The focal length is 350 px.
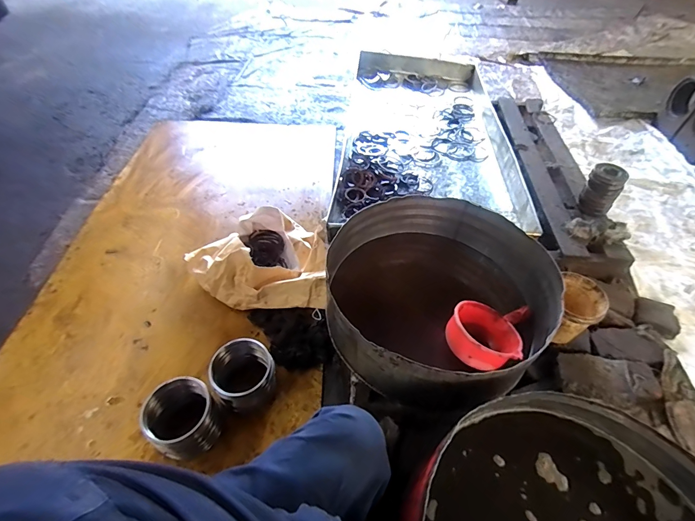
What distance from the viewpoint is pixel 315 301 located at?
111.8cm

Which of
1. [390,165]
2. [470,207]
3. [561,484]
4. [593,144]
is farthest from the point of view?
[593,144]

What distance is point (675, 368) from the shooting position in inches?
41.59

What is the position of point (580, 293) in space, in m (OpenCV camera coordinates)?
(0.688, 0.099, 1.058)

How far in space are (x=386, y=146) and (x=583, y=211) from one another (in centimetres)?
82.0

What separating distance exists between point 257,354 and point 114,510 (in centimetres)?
85.3

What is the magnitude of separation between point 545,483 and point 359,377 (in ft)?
1.363

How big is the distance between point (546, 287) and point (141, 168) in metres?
1.721

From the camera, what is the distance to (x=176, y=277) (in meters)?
1.290

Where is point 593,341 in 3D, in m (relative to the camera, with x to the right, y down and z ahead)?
(0.749, 0.247, 1.091)

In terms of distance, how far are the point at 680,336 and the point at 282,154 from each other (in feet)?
5.502

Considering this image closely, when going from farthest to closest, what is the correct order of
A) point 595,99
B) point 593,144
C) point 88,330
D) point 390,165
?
point 595,99 > point 593,144 > point 390,165 > point 88,330

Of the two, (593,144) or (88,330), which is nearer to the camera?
(88,330)

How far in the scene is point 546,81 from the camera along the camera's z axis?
2.241 meters

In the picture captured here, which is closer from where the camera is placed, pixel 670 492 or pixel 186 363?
pixel 670 492

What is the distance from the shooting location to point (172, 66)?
2.195m

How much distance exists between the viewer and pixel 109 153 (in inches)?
69.17

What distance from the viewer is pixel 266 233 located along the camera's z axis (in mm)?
1391

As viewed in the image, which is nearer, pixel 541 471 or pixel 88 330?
pixel 541 471

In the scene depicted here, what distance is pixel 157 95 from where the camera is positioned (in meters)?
1.998

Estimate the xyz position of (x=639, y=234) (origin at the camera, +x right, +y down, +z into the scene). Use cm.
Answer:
(117.8, -10.4, 145.4)

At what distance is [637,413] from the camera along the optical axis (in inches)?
38.82

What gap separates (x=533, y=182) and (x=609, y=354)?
0.713 m
